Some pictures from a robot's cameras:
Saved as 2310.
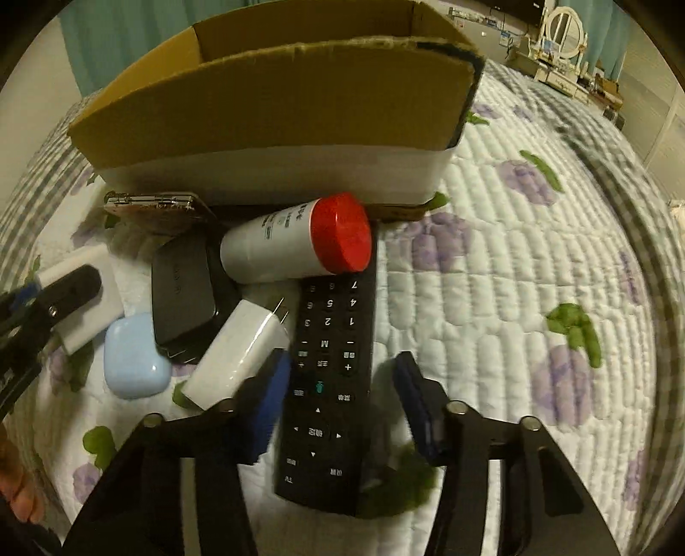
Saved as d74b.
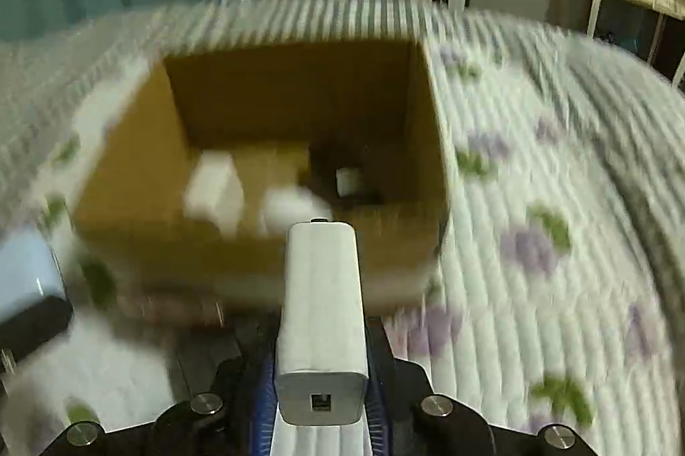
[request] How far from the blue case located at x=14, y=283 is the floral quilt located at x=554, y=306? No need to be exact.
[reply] 30 cm
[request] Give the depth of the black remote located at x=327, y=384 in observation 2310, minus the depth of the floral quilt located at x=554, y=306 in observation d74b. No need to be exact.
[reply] -14 cm
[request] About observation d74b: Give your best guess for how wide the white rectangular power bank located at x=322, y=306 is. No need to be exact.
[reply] 2 cm
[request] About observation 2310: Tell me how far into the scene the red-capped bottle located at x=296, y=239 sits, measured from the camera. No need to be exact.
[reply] 11 cm
